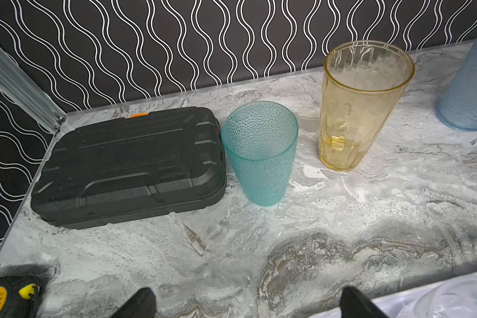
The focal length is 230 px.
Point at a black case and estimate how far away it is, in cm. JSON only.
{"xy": [127, 169], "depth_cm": 28.8}
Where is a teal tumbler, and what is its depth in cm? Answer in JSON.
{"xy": [261, 126], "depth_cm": 26.5}
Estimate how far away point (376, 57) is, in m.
0.249
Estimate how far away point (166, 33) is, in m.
0.423
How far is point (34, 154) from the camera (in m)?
0.471
